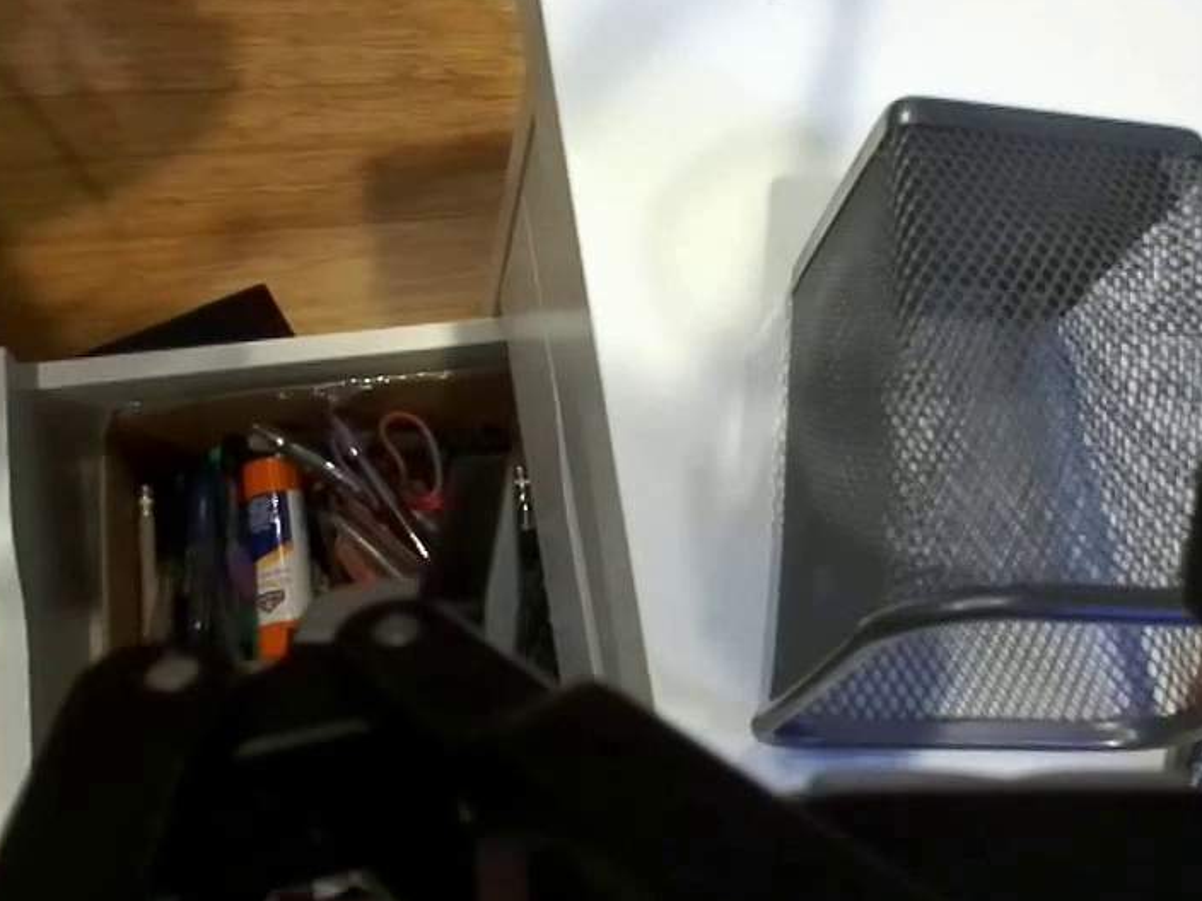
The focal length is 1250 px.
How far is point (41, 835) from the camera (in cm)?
8.9
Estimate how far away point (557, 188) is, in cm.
33.7
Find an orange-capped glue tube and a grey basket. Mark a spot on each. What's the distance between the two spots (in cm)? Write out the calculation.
Orange-capped glue tube: at (277, 545), depth ≈ 59.6 cm
Grey basket: at (968, 533), depth ≈ 20.7 cm
Offset in the image plane ≈ 22.7 cm
Depth offset = 59.6 - 20.7 = 38.9 cm
Distance = √(offset in the image plane² + depth offset²) = √(22.7² + 38.9²) = 45.0 cm
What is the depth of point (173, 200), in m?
1.087
